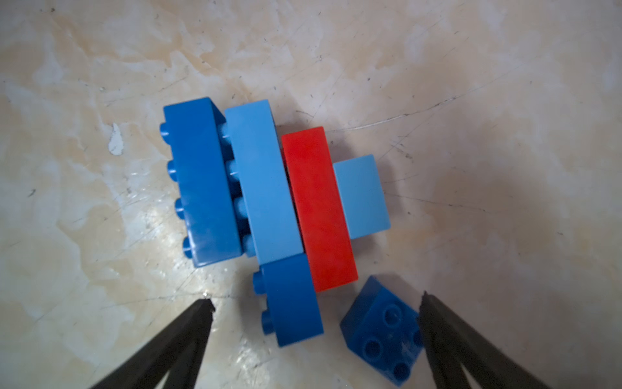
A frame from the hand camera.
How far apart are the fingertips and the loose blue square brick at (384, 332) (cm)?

3.6

